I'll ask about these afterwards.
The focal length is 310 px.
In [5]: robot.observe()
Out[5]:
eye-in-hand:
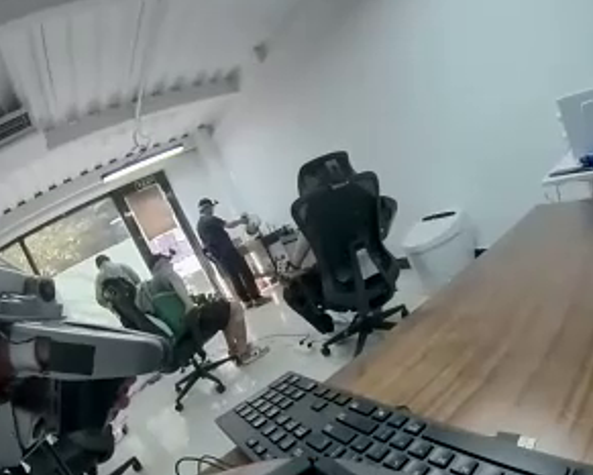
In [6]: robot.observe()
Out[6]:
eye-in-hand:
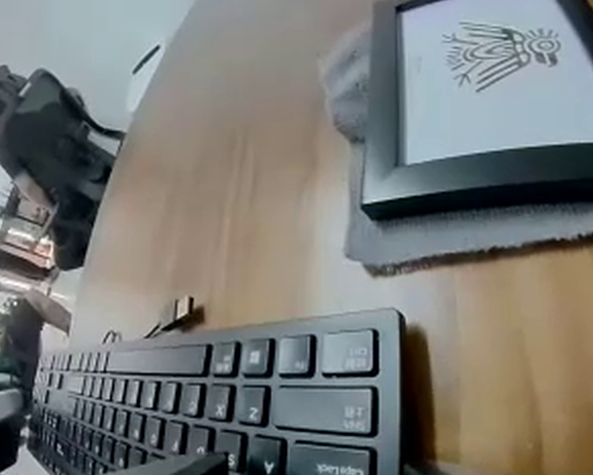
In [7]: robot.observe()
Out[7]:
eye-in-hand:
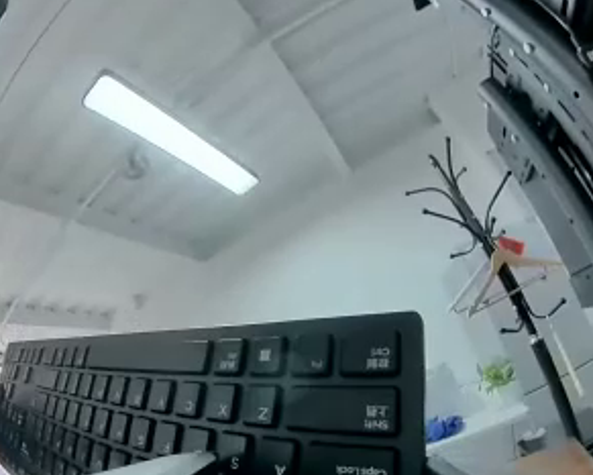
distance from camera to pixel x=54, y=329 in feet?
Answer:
9 feet.
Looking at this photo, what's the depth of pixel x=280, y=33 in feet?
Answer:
5 feet.
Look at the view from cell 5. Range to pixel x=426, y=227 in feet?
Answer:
7 feet.
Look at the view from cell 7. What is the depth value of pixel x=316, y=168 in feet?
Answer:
9 feet.
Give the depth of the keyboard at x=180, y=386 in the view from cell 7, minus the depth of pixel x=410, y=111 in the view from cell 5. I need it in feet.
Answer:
-7 feet.
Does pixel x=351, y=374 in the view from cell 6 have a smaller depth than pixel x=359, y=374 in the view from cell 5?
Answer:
Yes.
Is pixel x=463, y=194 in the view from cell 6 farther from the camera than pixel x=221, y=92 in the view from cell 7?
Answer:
No.
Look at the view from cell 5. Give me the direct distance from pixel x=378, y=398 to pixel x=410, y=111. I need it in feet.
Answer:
8 feet.
